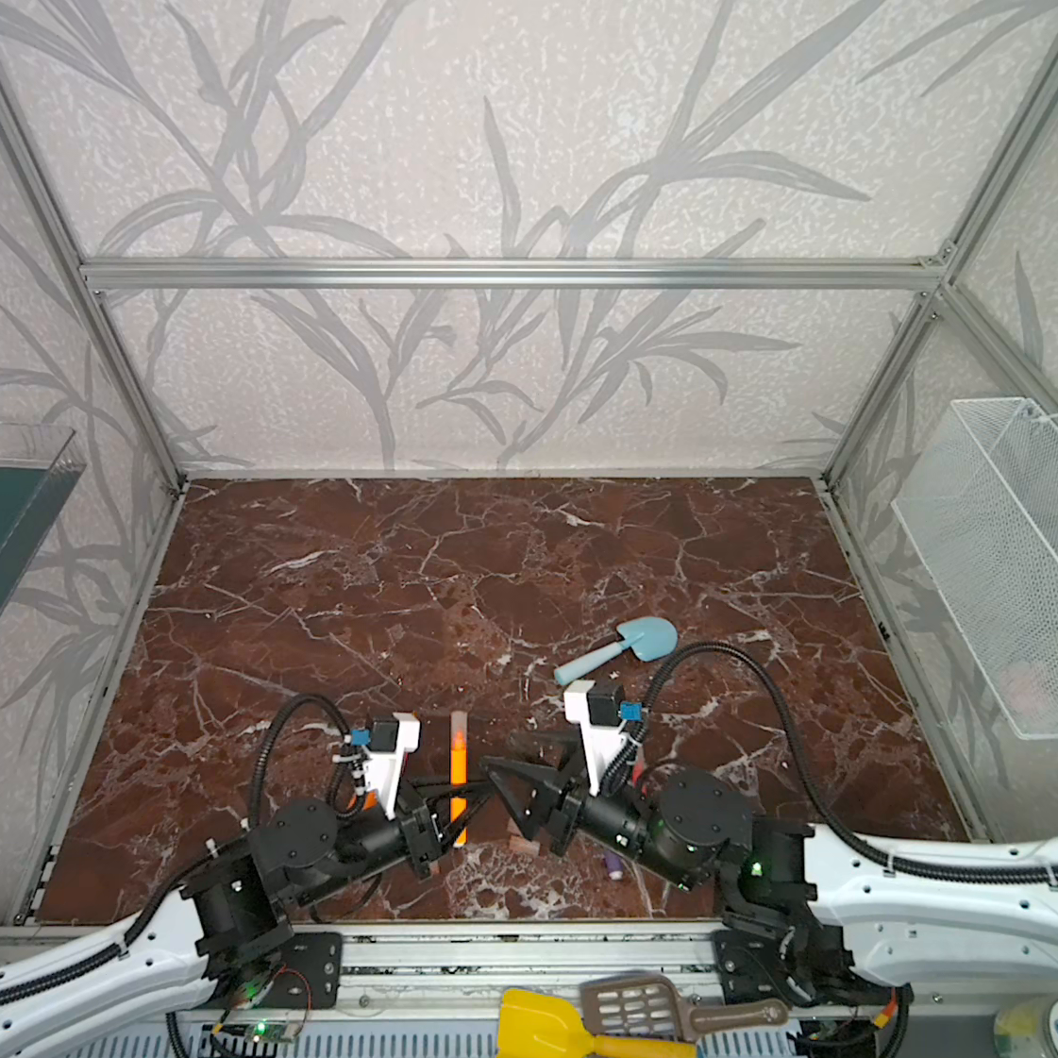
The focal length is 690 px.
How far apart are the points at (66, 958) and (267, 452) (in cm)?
86.8
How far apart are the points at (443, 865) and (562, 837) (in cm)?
29.8
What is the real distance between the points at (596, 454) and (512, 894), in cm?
74.0
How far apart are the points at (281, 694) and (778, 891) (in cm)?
66.8
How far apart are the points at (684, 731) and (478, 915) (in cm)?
35.5
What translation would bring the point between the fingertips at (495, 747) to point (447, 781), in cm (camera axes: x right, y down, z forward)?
-4.6, 4.5, 3.4
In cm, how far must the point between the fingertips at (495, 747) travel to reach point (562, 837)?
10.9
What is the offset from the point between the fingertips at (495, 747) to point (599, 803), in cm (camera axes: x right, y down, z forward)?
8.8, 2.8, -6.6
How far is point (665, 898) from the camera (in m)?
0.803
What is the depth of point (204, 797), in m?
0.878
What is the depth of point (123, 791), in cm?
88.4
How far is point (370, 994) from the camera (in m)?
0.742
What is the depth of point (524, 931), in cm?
78.5
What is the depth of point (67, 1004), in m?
0.507
